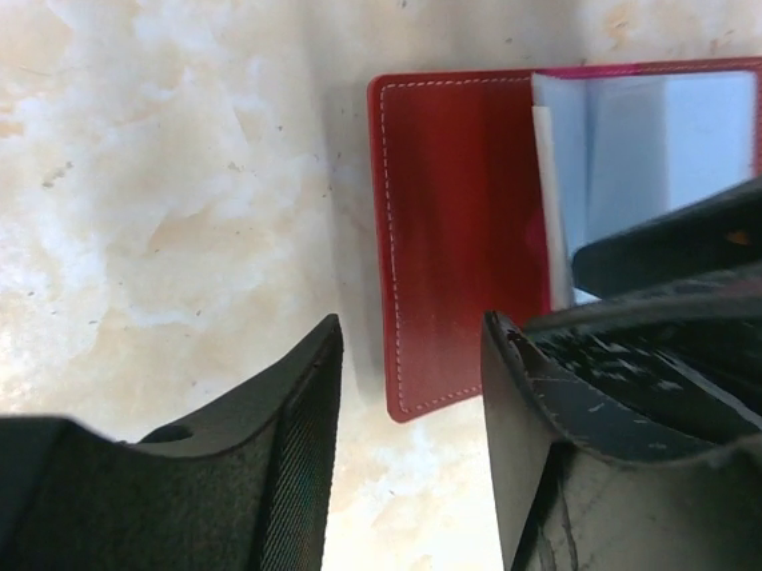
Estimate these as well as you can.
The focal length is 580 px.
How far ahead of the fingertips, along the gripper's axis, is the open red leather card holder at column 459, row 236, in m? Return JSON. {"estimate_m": 0.042}
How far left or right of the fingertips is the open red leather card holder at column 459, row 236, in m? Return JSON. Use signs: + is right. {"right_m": 0.014}
